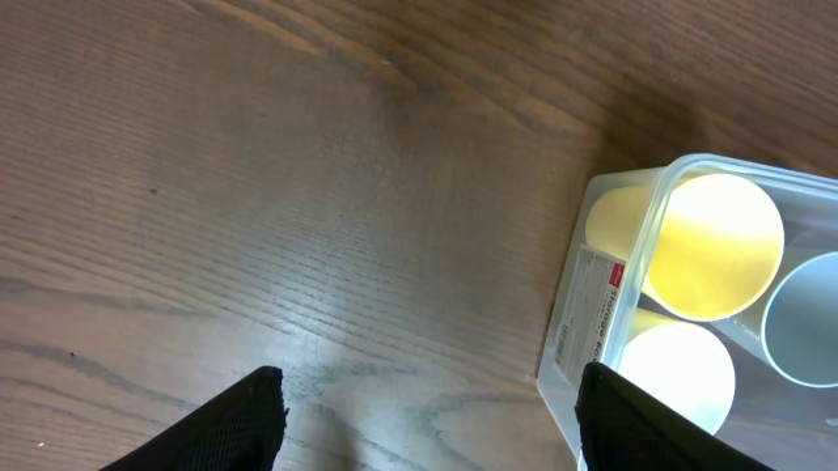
Quick one: lateral offset from the jaws to the container @ 804,194?
A) left 18.9cm B) right 18.9cm
B) right 18.9cm
The container @ 804,194 — how far ahead of the fingertips along the approach axis?
A) 5.8cm B) 12.6cm C) 27.2cm D) 2.7cm
B) 12.6cm
I need to line up with the white cup @ 783,329. How far sideways?
A) right 21.0cm B) left 21.0cm
A) right 21.0cm
How far is the pale yellow cup @ 716,255 from the end effector fingertips?
A) 31.5cm B) 22.0cm
B) 22.0cm
What forward advance puts the fingertips level with the white cup @ 783,329?
A) 20.1cm B) 12.5cm C) 7.8cm D) 32.3cm
B) 12.5cm
